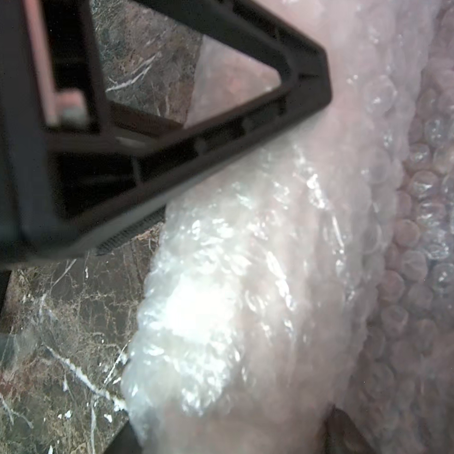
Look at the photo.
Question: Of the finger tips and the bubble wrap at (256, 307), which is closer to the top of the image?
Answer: the bubble wrap at (256, 307)

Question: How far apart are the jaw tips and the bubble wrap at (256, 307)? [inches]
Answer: 1.6 in

